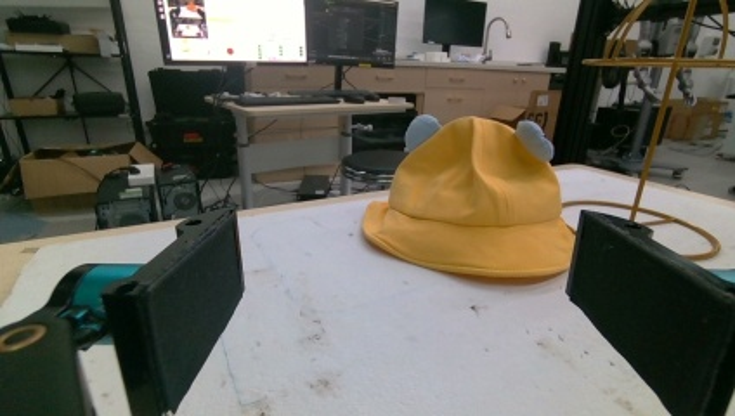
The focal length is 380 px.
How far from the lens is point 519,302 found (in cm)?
28.8

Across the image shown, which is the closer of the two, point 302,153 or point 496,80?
point 302,153

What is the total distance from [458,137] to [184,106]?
8.797ft

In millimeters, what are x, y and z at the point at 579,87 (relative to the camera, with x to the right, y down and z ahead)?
(759, -431, 1339)

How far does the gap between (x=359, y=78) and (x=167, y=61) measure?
1.425 m

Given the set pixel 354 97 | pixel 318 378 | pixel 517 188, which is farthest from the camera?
pixel 354 97

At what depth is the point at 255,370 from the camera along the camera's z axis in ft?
0.710

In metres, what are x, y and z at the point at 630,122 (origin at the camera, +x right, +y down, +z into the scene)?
(2.438, -0.797, 3.469)

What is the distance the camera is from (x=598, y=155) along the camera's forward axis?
138.14 inches

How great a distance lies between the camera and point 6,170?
2.319m

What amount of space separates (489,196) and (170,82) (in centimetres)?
278.8

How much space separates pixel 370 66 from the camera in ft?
6.328

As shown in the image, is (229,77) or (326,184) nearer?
(229,77)

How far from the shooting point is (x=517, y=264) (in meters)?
0.308

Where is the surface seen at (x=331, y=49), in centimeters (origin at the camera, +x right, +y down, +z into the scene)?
(-17.5, -77.7, 184.0)

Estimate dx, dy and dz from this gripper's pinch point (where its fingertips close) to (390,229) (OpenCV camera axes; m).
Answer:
(0.012, 0.013, 0.242)

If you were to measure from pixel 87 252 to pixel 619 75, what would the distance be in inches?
165.68

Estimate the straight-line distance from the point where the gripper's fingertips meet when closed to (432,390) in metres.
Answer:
0.134

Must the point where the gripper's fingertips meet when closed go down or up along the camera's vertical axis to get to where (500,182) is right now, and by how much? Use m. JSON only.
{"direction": "up", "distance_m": 0.030}

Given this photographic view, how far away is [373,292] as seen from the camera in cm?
29.6

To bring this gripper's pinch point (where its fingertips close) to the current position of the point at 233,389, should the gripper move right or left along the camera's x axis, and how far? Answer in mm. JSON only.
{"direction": "left", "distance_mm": 83}

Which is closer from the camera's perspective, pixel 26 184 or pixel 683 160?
pixel 26 184

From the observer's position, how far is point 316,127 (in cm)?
259.9

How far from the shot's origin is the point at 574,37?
1.302 metres

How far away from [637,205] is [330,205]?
349 mm

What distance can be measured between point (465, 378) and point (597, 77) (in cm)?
147.0

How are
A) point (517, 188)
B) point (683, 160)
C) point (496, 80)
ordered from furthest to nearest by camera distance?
point (683, 160) → point (496, 80) → point (517, 188)
